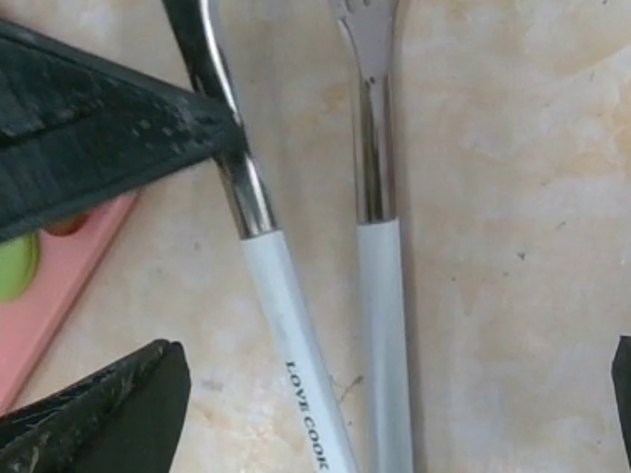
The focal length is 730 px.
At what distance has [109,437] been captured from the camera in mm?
112

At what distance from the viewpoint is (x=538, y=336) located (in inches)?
10.13

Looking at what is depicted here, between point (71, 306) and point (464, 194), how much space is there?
0.194 m

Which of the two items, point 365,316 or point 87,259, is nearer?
point 365,316

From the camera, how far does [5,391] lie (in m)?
0.361

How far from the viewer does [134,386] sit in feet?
0.401

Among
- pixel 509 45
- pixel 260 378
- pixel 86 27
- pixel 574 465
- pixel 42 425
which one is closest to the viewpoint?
pixel 42 425

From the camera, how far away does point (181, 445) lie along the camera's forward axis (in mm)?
319

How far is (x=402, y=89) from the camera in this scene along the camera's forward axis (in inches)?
11.59

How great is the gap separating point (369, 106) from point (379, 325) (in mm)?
90

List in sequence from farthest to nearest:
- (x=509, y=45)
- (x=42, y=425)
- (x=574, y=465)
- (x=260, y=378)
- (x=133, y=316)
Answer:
1. (x=133, y=316)
2. (x=260, y=378)
3. (x=509, y=45)
4. (x=574, y=465)
5. (x=42, y=425)

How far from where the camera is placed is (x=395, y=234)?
0.941ft

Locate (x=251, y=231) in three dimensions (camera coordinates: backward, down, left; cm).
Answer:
(-24.2, -0.2, 2.0)

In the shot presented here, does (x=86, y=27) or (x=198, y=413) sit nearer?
(x=198, y=413)

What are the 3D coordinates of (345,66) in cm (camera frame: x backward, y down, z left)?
(-30.7, -7.2, -1.4)

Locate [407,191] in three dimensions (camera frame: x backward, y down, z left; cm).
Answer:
(-28.8, -1.8, -3.7)

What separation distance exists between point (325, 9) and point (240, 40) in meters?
0.043

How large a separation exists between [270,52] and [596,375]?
7.61 inches

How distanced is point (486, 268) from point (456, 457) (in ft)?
0.236

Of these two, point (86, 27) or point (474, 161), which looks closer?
point (474, 161)

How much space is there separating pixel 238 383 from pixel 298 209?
0.254 ft

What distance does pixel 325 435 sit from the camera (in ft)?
0.797

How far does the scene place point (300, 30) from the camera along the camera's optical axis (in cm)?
32.0
